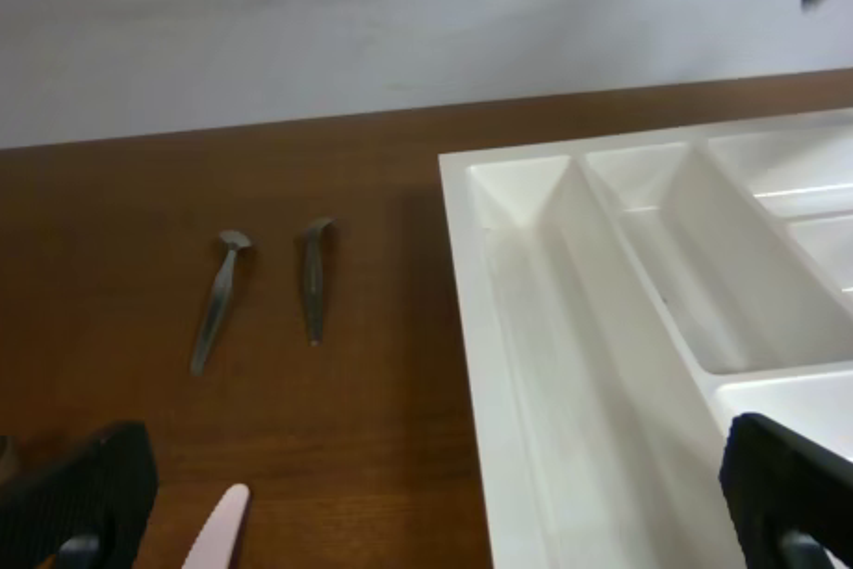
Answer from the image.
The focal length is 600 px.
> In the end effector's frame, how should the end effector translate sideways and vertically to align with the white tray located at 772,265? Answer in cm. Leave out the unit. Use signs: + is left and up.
(-17.6, -8.3)
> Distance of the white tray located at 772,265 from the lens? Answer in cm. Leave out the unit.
32.1
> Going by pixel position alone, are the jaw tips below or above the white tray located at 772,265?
below
